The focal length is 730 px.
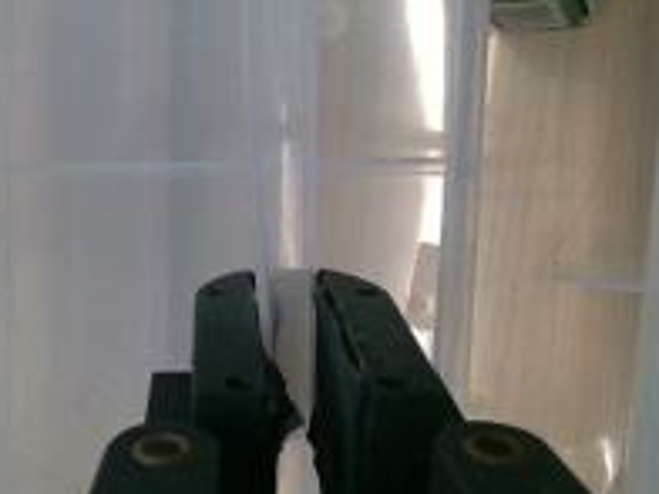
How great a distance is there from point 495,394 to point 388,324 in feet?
0.566

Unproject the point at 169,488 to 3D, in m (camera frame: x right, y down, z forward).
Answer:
(-0.015, 0.023, 0.066)

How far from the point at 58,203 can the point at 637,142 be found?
0.175 m

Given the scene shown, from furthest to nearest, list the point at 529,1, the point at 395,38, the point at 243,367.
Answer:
the point at 395,38, the point at 529,1, the point at 243,367

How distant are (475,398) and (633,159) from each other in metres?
0.091

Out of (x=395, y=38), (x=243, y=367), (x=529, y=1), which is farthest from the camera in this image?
(x=395, y=38)

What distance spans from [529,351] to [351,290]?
156 millimetres

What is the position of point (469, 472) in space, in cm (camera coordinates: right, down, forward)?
(1.3, 2.2, 7.3)

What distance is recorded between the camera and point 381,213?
0.911 feet

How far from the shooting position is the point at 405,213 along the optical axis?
0.275m

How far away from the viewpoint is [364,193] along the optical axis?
0.279m

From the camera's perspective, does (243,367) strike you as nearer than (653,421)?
Yes

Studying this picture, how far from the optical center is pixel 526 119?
0.252m

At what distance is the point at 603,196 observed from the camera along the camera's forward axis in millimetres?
245

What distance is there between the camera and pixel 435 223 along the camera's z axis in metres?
0.276

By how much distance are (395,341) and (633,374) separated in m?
0.174

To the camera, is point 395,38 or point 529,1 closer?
point 529,1

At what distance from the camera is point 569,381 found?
250mm

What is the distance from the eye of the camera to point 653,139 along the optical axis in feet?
0.784

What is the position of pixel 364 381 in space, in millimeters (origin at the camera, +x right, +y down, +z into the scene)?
(4, 15, 84)

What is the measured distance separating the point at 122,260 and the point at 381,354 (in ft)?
0.406

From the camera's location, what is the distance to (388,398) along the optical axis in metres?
0.081

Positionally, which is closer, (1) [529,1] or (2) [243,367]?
(2) [243,367]
